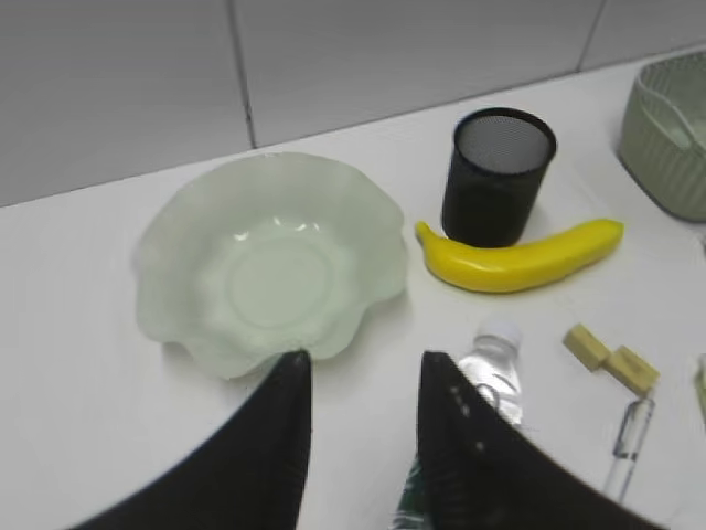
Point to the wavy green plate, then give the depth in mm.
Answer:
[267,262], 479 mm

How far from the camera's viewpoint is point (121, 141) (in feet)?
1.715

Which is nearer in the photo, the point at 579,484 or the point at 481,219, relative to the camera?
the point at 579,484

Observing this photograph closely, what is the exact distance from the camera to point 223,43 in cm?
48.3

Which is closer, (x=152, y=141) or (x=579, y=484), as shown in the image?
(x=579, y=484)

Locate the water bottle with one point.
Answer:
[492, 370]

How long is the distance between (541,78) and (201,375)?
0.496 m

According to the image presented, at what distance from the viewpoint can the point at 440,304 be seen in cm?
45.0

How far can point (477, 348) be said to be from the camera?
0.417m

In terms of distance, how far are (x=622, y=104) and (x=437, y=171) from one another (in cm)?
23.5

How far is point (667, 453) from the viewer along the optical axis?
1.221 ft

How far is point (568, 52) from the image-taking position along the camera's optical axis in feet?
2.027

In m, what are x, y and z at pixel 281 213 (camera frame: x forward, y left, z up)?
(0.500, 0.066, 0.030)

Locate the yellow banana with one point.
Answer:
(519, 257)

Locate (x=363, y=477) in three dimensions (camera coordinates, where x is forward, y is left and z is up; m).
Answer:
(0.367, -0.007, -0.156)

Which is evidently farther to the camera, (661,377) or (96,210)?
(96,210)

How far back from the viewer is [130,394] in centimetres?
40.8

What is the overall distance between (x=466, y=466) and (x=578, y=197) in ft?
1.616

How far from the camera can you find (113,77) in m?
0.475

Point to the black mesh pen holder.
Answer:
(498,175)

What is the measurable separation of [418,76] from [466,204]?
0.195 metres
